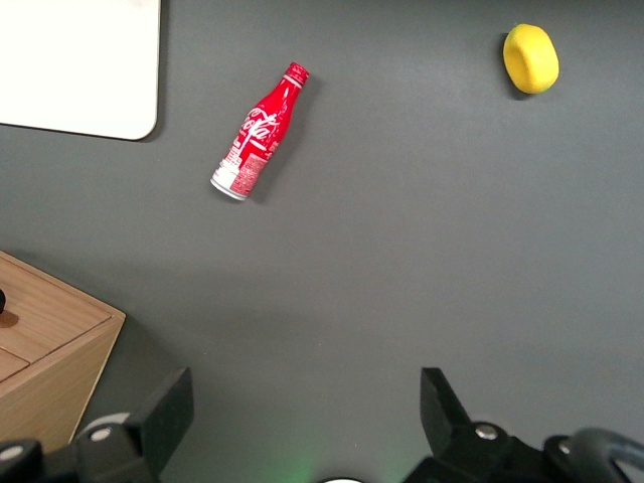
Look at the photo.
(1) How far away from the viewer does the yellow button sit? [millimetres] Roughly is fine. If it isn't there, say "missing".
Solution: missing
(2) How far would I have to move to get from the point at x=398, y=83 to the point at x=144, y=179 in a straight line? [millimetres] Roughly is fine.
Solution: approximately 377mm
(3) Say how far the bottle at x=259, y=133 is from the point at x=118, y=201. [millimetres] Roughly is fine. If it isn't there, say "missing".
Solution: approximately 240mm
